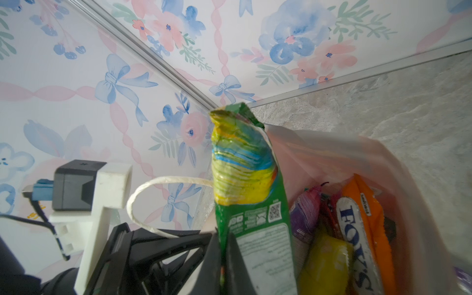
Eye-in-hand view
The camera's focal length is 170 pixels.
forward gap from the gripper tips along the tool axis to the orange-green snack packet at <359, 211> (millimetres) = 75
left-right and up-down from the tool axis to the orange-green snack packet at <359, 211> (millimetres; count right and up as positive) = 158, -58
